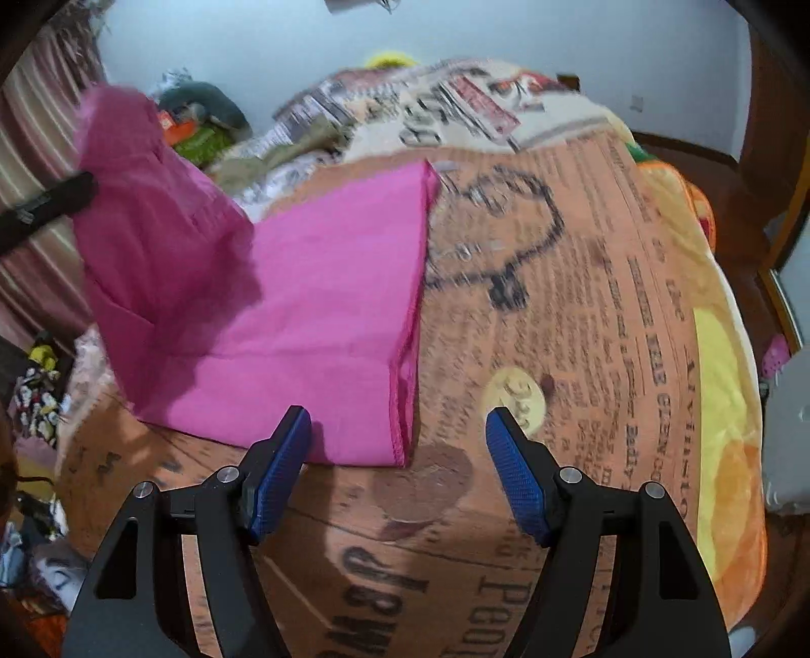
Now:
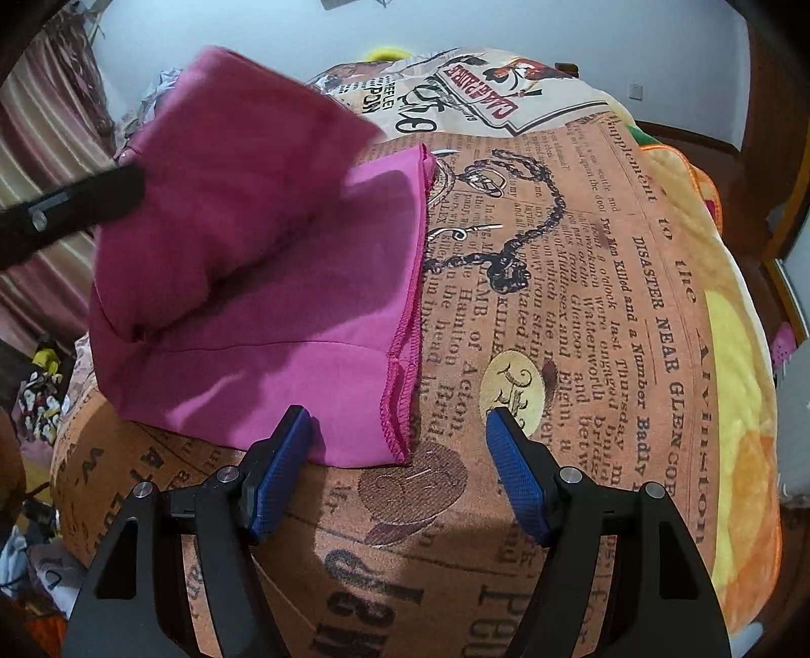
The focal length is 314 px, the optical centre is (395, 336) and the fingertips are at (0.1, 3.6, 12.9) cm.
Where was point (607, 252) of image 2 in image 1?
[602, 272]
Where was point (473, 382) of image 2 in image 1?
[474, 395]
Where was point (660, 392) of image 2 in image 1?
[649, 402]
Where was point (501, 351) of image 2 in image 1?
[501, 367]
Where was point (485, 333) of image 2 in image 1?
[486, 350]
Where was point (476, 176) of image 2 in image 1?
[479, 193]
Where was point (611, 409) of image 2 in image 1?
[605, 415]
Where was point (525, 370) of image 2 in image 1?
[524, 383]
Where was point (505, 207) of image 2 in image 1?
[507, 226]
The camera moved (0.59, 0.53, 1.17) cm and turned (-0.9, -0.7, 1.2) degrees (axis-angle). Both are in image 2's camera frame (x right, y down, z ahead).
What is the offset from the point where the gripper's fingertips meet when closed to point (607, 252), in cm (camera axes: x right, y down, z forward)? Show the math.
Same point in image 1: (602, 272)
Lens distortion: too large to triangulate
Depth by eye ≈ 17.4 cm
Right of the camera ≈ 14.6 cm
Down from the camera ≈ -5.8 cm
From the fingertips = (right, down, depth) - fingertips = (14.6, -5.8, 17.4) - (0.1, 3.6, 12.9) = (14.5, -9.4, 4.5) cm
Is that point where the fingertips would close? no
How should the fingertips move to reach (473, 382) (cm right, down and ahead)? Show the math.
Same point in image 1: (474, 395)
Lens distortion: small
With the camera's turn undone = (474, 395) rotated by (0.9, 0.7, -1.2) degrees = (479, 388)
Disparity in x = 479 - 473 = 6 px, too small to triangulate
Depth by eye ≈ 12.9 cm
Right of the camera = (x - centre x) * depth / focal length = (473 - 395) * 12.9 / 314 = 3.2 cm
Down from the camera = (y - centre y) * depth / focal length = (382 - 336) * 12.9 / 314 = 1.9 cm
From the fingertips = (right, down, depth) - fingertips = (3.2, 1.9, 12.9) - (0.1, 3.6, 12.9) = (3.1, -1.7, 0.0) cm
Is that point where the fingertips would close? maybe
